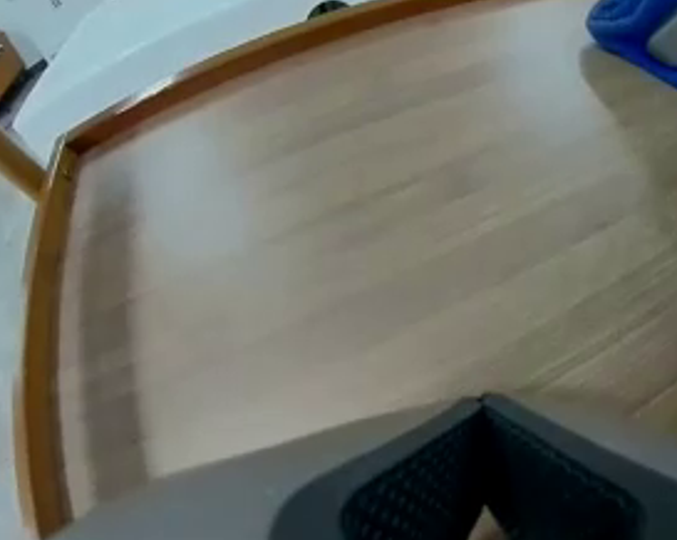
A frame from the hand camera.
Which one is farther, camera-wise: the surface at 435,23 or the surface at 561,147?
(1) the surface at 561,147 (2) the surface at 435,23
2
Between the surface at 648,400 and the surface at 561,147, how far is it?
(1) 7.2 centimetres (2) 17.6 centimetres (3) 11.2 centimetres (4) 4.6 centimetres
3
Can you tell how far the surface at 246,305 is from the camera?
(1) 9.7 centimetres (2) 25.4 centimetres (3) 15.7 centimetres (4) 6.0 centimetres
3
Give an estimate of the distance between the surface at 531,26 and the surface at 415,231.
(1) 10.6 centimetres (2) 6.8 centimetres (3) 4.4 centimetres (4) 16.5 centimetres
4
Say the depth of the surface at 648,400.
(1) 5.1 centimetres (2) 9.1 centimetres (3) 2.9 centimetres (4) 1.6 centimetres
2
Answer this for the image: the surface at 415,231 closer to the camera than the surface at 531,26?
(1) Yes (2) No
1
